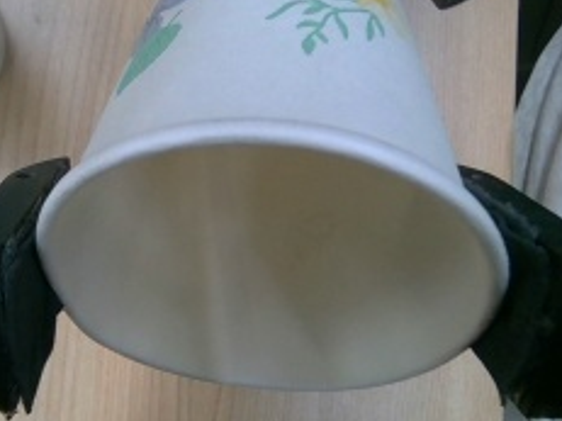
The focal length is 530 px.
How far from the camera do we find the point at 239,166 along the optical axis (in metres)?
0.118

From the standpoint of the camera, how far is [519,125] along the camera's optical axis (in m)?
0.263

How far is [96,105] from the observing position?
0.655 feet

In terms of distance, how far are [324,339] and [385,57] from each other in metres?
0.053

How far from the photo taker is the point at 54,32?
196mm

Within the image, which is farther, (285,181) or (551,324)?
(285,181)

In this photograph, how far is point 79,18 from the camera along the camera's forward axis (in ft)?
0.654

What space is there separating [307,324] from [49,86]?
0.493 feet

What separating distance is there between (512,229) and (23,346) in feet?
0.229

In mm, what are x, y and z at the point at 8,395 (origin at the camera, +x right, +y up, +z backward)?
(-36, -25, -66)

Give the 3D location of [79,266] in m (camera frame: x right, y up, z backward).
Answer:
(-0.032, -0.009, -0.081)

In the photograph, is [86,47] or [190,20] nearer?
[190,20]

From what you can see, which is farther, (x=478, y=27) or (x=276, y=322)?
(x=478, y=27)

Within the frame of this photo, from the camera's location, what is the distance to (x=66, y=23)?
19.8 centimetres

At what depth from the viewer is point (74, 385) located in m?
0.192

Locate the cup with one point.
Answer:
[261, 139]

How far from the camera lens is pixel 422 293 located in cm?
9.1

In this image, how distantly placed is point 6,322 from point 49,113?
0.153 meters
